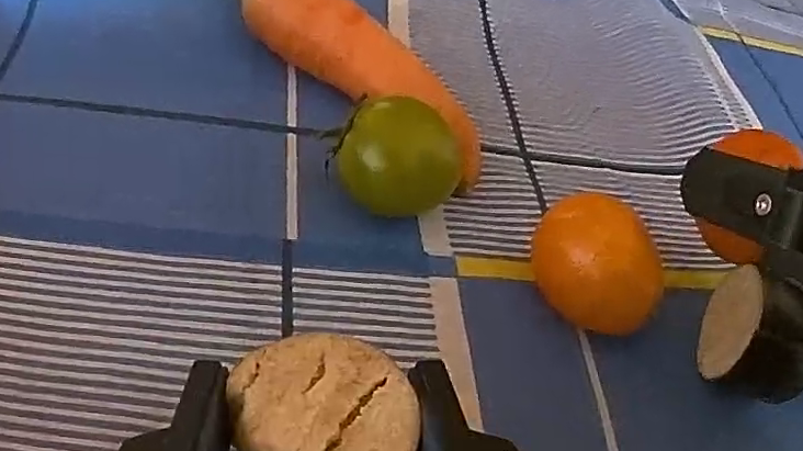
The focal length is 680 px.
If you had to point to where the orange fruit seen at (597, 267) is, would you point right or left of centre?
right
Suppose a pointer is wrongly resting on the green tomato seen at (396, 157) instead of the orange fruit seen at (597, 267). To fix it, should it slide left or right in the picture?
right
